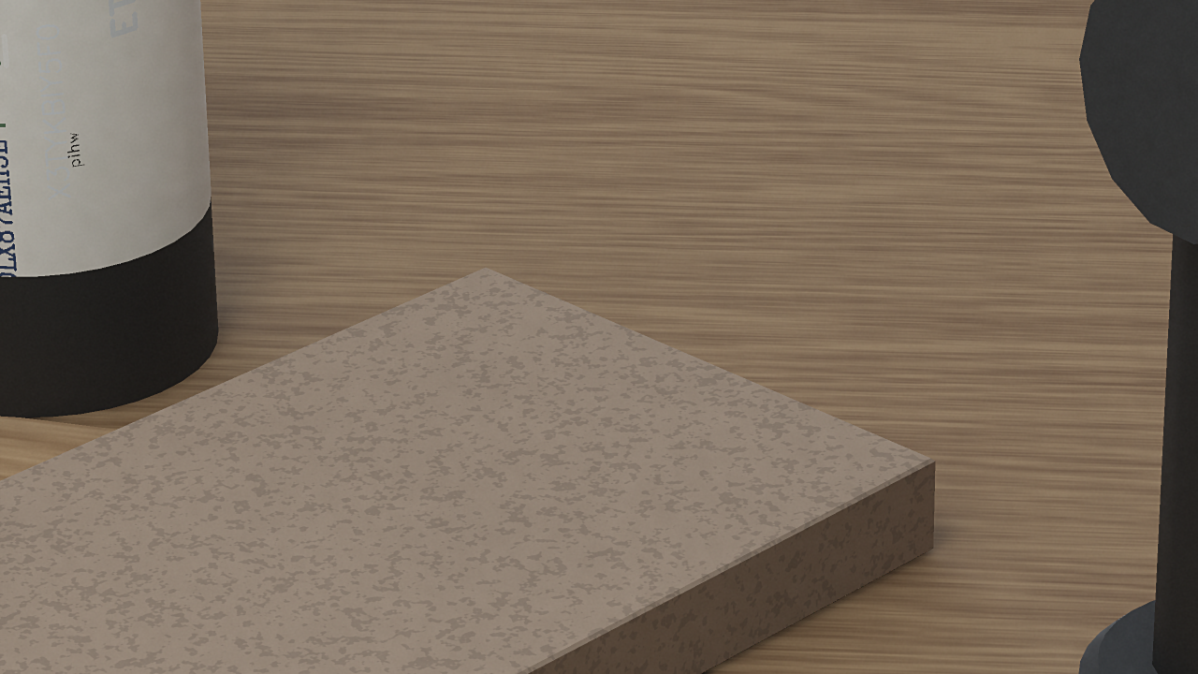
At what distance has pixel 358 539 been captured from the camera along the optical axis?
105.9 centimetres

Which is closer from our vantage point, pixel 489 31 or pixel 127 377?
pixel 127 377

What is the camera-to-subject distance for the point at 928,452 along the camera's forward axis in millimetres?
1149

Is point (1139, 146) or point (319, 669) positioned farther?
point (319, 669)

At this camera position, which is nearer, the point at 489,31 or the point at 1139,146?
the point at 1139,146

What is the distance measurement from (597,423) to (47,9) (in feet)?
0.554

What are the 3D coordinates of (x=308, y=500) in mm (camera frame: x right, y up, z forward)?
(-68, -38, 1077)

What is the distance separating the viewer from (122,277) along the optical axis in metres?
1.161

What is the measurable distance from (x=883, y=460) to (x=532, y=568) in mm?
97

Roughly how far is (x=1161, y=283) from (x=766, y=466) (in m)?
0.188

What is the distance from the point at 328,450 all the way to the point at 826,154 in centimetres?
26.1

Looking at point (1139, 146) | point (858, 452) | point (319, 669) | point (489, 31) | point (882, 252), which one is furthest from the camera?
point (489, 31)

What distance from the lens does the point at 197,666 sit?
100.9 centimetres

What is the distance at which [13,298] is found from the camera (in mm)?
1156

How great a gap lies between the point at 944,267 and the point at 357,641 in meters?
0.284

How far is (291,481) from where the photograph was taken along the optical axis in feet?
3.559

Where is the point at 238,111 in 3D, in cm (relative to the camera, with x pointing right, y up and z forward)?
(-10.6, 6.6, 134.3)

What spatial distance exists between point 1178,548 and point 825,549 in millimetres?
130

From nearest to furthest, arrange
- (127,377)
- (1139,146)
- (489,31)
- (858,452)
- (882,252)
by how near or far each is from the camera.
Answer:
(1139,146) → (858,452) → (127,377) → (882,252) → (489,31)

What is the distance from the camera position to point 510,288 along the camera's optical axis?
1.176 meters

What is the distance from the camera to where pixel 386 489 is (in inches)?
42.56

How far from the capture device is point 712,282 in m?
1.237

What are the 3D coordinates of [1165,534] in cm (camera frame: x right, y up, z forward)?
(12.0, -4.2, 96.7)
